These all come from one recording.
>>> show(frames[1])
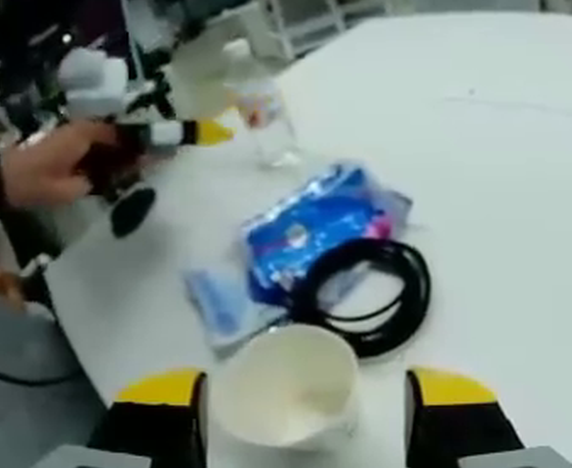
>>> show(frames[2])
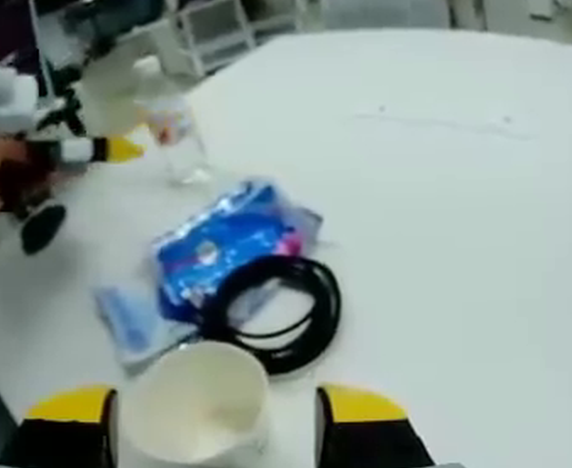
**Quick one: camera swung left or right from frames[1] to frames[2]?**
right

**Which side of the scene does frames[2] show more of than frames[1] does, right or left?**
right

